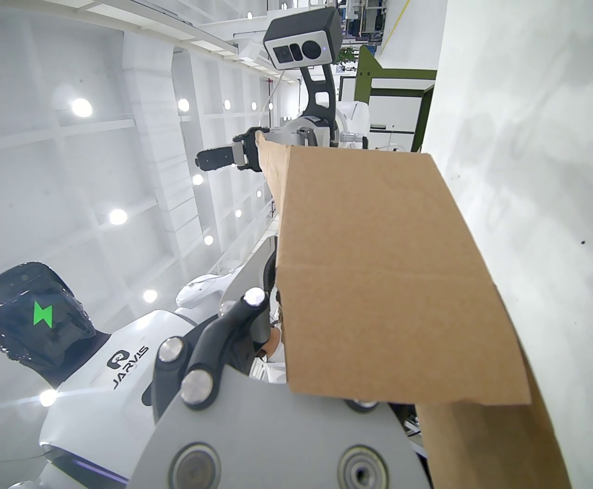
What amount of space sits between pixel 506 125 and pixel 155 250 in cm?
512.6

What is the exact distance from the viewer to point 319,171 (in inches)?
3.88

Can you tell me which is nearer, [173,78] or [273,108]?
[173,78]

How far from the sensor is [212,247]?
213.87 inches

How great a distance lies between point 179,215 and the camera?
4516mm

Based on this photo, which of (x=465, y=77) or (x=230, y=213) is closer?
(x=465, y=77)

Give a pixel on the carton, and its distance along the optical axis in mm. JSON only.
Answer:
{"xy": [381, 277], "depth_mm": 66}

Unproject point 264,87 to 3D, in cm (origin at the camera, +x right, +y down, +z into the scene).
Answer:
(-83.3, -431.0, 645.9)

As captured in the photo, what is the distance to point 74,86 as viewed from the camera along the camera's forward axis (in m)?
2.998

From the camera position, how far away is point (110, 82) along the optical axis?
342.9 cm

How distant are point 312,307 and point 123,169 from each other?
16.119ft

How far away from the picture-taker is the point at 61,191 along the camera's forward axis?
2958 mm

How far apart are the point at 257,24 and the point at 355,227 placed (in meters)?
5.712

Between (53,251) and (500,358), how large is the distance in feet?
14.752

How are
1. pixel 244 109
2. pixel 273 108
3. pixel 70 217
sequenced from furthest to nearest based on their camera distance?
pixel 273 108, pixel 244 109, pixel 70 217

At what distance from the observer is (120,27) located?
9.901 ft

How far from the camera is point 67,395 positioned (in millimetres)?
303

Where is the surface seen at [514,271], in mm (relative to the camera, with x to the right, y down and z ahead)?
(235, 42, 215)
